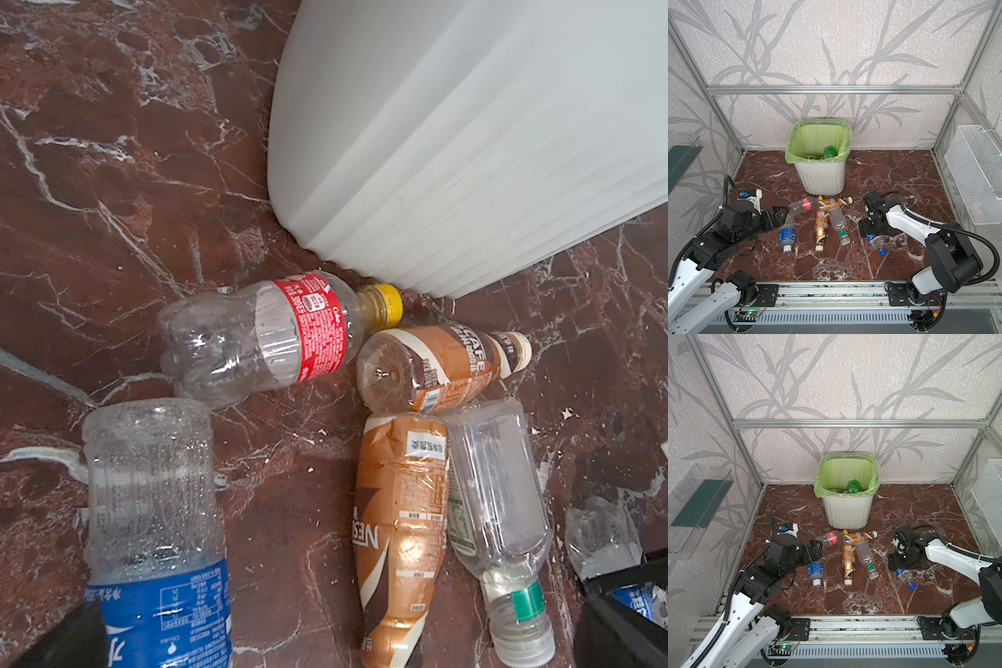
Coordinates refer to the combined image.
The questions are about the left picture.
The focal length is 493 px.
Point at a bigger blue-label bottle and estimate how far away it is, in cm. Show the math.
Pixel: (157, 560)
Edges: (86, 598), (228, 592)
Size in the image = sqrt((228 - 86)^2 + (598 - 592)^2) = 142 px
True size ≈ 6.0 cm
Depth = focal length * true size / size in the image = 493 * 6.0 / 142 = 20.8 cm
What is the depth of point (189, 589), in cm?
21.5
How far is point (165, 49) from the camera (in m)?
0.360
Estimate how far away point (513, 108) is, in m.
0.209
